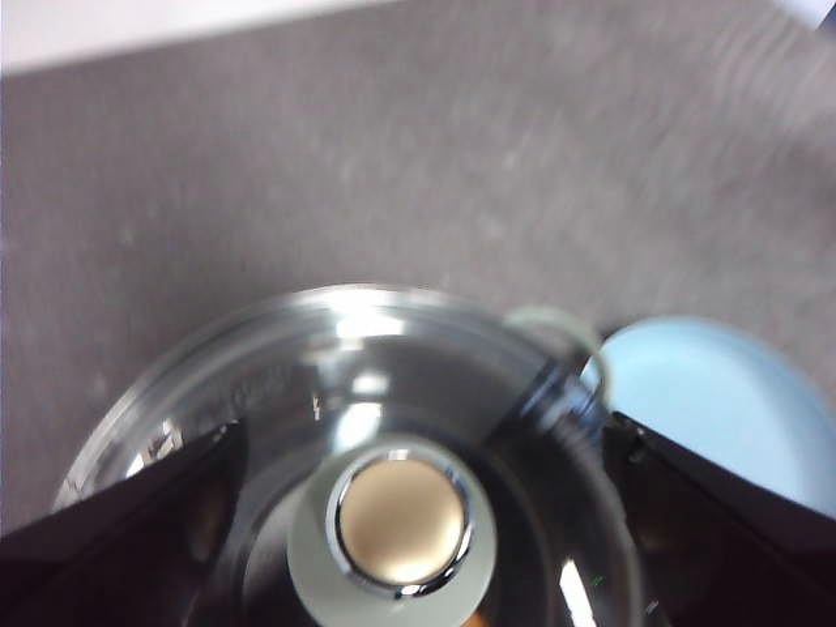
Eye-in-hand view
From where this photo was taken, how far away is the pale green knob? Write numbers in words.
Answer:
One hundred eighty-five millimetres
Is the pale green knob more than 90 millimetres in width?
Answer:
No
